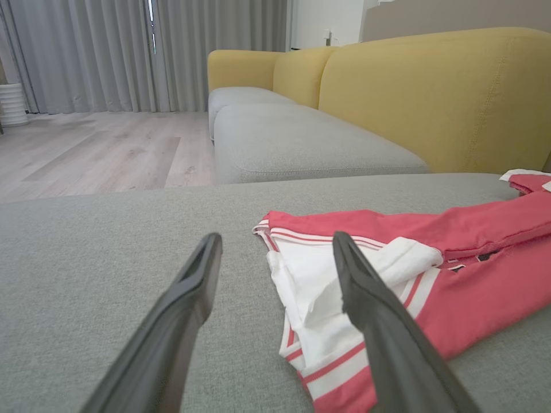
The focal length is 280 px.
So which is further, point [178, 113] or point [229, 78]? Return JSON. -> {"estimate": "point [178, 113]"}
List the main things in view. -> A grey and yellow sofa, a red and white garment, two gripper fingers, grey curtains, a light wood-look floor and part of a white ribbed container are in view.
Pick the farther one: point [350, 47] or point [34, 228]. Return JSON. -> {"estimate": "point [350, 47]"}
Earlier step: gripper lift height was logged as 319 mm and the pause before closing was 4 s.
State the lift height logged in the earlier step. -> The logged lift height was 319 mm.
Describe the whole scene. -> A red and white piece of clothing lies on the grey seat of a sofa with a yellow back, and two dark gripper fingers reach in from the bottom of the view. Behind the sofa are a light wood-look floor and long grey curtains.
Give me the range from the camera to point [82, 129]. (in feet) Return JSON. -> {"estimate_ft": 7.9}
Guess how far the yellow backrest @ [447, 92] is from the lens. (in feet) Return JSON. -> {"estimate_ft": 2.5}
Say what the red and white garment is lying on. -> the grey sofa seat
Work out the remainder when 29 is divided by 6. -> 5
